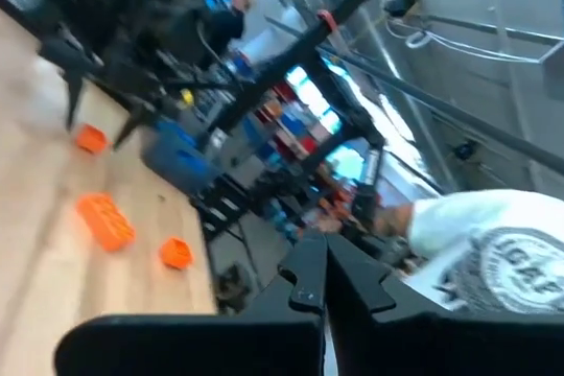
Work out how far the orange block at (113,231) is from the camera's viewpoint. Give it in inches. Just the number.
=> 14.6
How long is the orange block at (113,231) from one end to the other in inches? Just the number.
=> 2.8
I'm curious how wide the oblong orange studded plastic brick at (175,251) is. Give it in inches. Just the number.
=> 1.5
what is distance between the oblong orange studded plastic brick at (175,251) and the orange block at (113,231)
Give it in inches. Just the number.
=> 3.6
